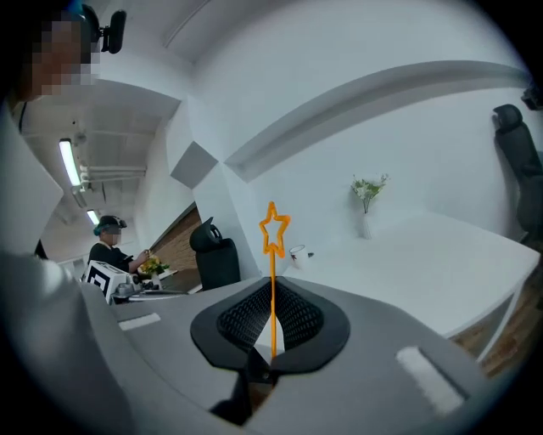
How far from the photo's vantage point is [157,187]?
5.026ft

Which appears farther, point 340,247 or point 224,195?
point 224,195

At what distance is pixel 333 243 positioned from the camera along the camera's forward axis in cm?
68.2

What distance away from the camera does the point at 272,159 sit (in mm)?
792

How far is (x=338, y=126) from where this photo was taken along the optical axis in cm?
57.6

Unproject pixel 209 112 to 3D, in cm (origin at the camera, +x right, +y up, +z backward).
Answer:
(-48.8, 80.4, -78.8)

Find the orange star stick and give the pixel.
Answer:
(273, 276)

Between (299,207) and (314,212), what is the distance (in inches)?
3.78

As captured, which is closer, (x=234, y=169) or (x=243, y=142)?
(x=243, y=142)

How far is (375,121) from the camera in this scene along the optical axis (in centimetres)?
47.8

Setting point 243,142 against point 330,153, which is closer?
point 330,153

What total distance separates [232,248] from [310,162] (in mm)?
619

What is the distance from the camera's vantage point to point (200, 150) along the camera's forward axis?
27.19 inches

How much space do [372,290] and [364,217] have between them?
1.261 ft

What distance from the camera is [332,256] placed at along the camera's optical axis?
56.6cm

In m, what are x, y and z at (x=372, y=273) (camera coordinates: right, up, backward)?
(0.314, -0.185, -0.324)

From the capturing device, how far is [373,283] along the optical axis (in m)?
0.286

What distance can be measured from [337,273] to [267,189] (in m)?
0.635
